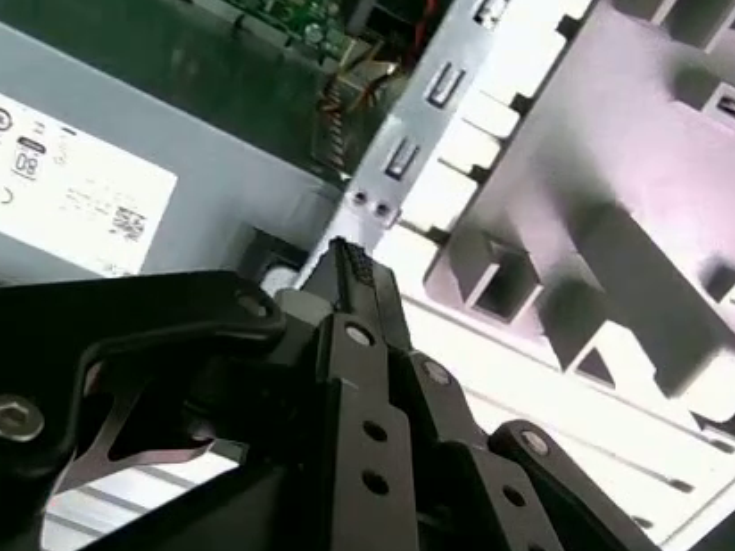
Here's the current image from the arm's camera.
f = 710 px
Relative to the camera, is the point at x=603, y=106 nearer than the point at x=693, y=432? yes
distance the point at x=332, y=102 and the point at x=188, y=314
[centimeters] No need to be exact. 19
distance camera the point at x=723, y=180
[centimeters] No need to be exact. 38
